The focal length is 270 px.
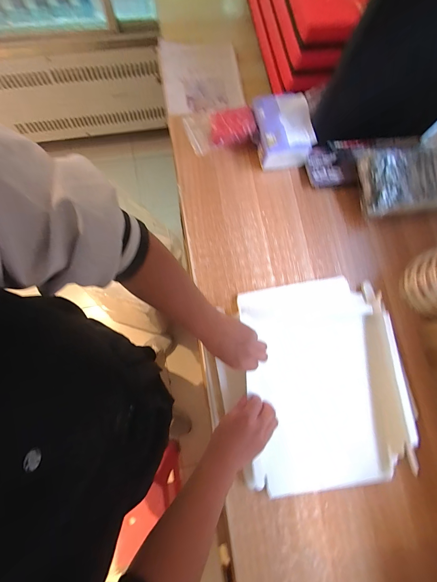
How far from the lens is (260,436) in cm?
39.6

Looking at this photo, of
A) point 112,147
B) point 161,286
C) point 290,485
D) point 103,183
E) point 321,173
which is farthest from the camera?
point 112,147

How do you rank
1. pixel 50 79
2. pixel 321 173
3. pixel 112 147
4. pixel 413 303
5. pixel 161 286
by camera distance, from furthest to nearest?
pixel 112 147, pixel 50 79, pixel 321 173, pixel 413 303, pixel 161 286

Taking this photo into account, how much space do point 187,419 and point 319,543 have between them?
857 mm

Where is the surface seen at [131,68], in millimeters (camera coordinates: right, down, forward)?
(-362, -917, 1156)

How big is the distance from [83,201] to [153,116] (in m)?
1.45

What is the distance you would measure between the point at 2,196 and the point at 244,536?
580 mm

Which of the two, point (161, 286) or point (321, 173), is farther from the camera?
point (321, 173)

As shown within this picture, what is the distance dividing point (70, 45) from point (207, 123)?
2.755 ft

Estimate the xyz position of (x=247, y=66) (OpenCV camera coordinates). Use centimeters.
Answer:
(7.8, -60.0, 75.1)

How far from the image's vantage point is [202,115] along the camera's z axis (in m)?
0.60

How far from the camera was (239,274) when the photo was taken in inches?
21.74

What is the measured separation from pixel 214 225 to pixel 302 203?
204mm

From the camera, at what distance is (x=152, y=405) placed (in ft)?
1.37

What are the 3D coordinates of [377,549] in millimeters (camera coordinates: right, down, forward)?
(273, 446, 434)

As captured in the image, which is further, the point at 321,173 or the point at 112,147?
the point at 112,147

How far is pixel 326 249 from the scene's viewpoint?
576mm

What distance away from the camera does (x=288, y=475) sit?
0.45m

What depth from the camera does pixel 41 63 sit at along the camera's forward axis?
1.04 m

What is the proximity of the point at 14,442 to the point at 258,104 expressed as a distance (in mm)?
724

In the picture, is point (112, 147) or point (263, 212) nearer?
point (263, 212)

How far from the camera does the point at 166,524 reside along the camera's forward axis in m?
0.30

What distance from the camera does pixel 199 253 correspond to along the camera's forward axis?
0.56 meters
